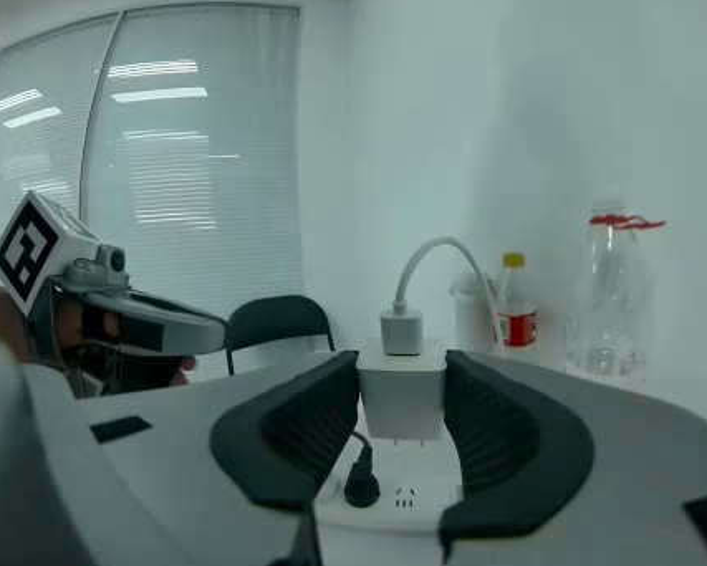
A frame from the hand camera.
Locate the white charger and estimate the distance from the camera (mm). [404, 404], 106 millimetres
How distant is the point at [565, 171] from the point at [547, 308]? about 187 millimetres
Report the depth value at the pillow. pillow not visible
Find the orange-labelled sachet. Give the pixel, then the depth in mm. not in view
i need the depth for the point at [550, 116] about 206 millimetres
